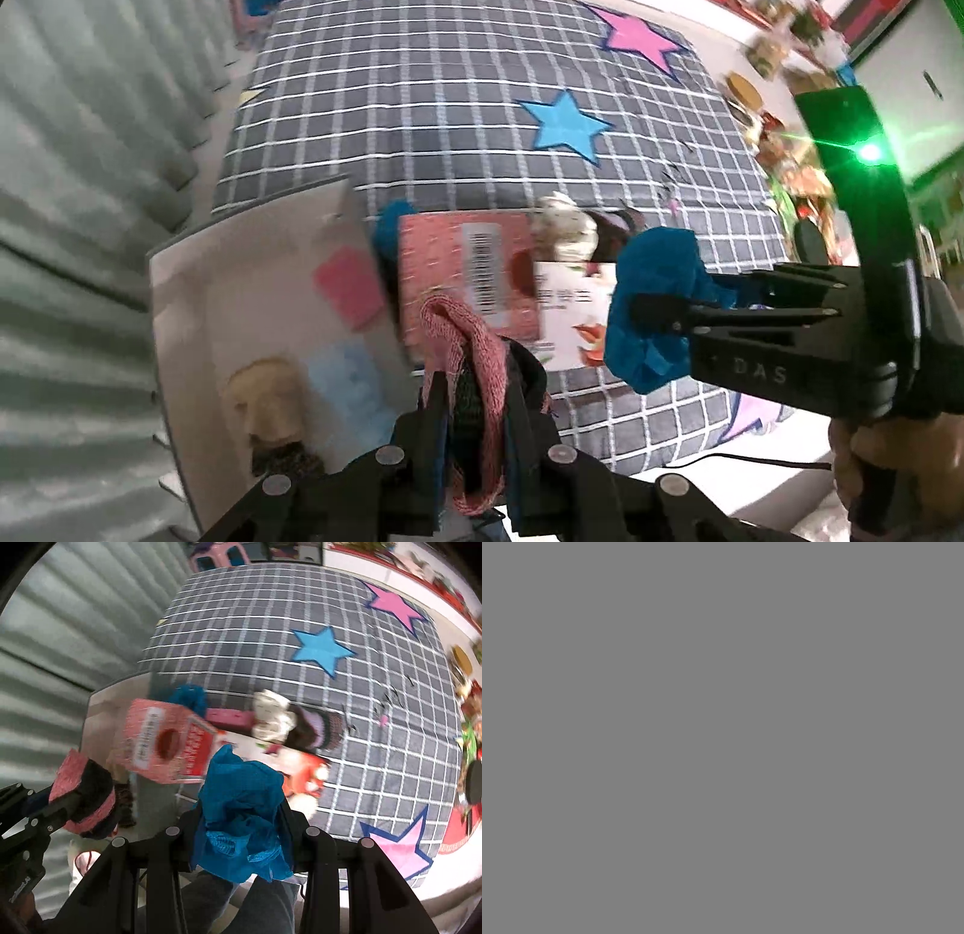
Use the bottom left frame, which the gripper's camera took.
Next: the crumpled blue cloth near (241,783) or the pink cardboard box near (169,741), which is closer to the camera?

crumpled blue cloth

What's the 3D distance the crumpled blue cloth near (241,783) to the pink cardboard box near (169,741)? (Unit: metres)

0.095

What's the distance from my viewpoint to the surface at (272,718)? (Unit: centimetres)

21.7

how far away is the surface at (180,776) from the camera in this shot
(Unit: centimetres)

18.6

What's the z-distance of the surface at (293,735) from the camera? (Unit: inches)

9.2

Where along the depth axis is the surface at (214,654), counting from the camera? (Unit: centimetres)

33.8

